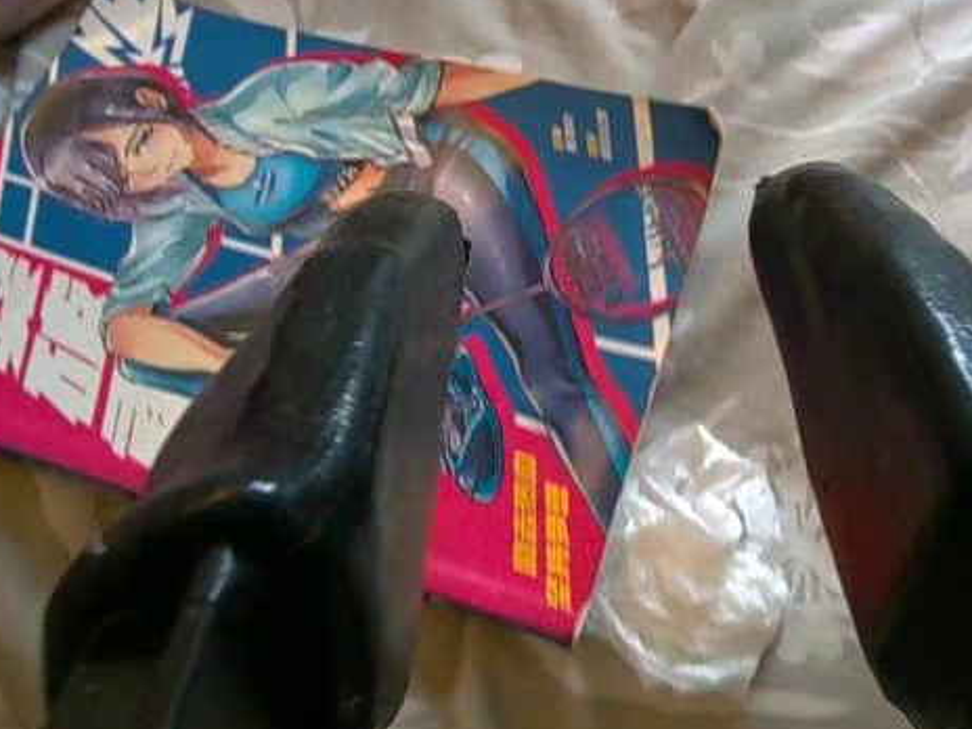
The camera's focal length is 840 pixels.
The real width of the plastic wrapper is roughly 1.8 inches.
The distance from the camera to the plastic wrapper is 8.1 inches.
